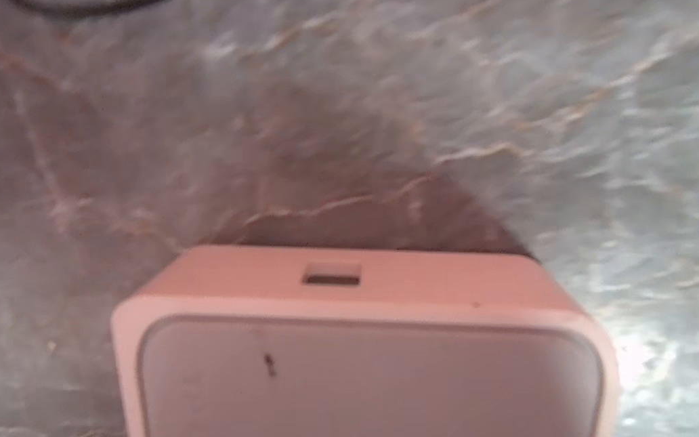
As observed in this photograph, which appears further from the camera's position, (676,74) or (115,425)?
(115,425)

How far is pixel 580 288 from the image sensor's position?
0.081 meters

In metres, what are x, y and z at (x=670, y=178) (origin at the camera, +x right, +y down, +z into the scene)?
(0.054, -0.006, 0.076)

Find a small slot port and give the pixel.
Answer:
(331, 279)

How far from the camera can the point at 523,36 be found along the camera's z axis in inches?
2.89

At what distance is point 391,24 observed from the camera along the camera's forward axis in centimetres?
7.4

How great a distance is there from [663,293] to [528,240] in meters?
0.026

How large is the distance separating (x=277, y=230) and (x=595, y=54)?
0.191ft

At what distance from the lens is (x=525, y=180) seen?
7.8 cm

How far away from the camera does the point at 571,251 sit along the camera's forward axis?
80mm

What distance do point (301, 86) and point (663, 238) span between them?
0.218 feet

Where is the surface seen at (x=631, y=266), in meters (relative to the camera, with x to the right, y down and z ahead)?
(0.050, 0.008, 0.080)

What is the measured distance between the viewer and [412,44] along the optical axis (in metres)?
0.075

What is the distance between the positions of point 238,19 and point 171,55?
0.50 inches

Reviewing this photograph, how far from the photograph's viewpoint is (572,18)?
7.3 cm

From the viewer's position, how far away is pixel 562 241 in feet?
0.262
